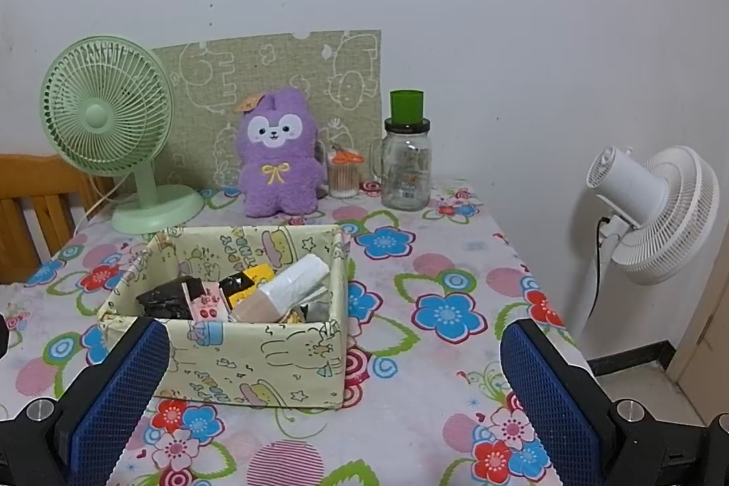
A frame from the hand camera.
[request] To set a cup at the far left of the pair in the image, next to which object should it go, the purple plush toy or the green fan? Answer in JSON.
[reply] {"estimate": "the green fan"}
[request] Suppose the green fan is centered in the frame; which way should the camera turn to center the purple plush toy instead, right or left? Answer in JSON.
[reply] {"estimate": "right"}
